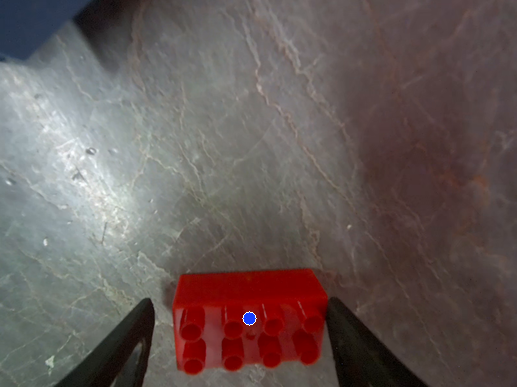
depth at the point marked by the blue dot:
9.0 cm
